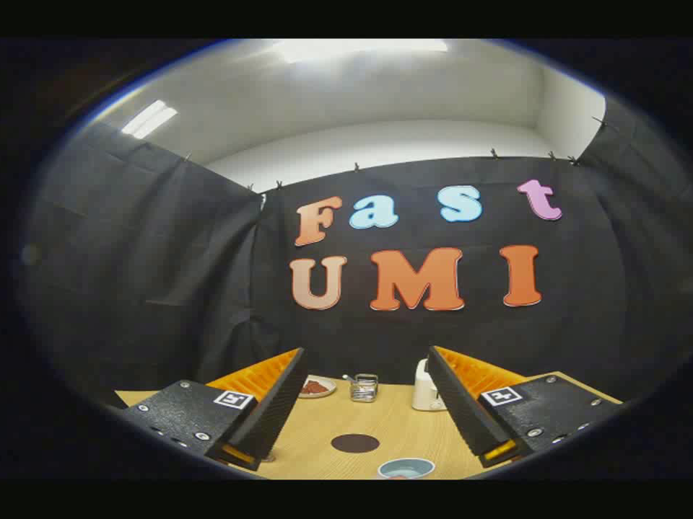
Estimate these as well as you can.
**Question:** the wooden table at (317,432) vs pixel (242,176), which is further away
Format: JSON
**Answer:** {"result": "pixel (242,176)"}

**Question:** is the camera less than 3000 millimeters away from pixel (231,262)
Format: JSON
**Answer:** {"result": true}

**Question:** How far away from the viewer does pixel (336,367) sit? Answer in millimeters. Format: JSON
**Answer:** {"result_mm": 1060}

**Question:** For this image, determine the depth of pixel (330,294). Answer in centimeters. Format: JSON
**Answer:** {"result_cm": 117.7}

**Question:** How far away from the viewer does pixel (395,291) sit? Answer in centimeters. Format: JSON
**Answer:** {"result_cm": 102.3}

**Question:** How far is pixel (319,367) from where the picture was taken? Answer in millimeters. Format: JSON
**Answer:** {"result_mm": 1102}

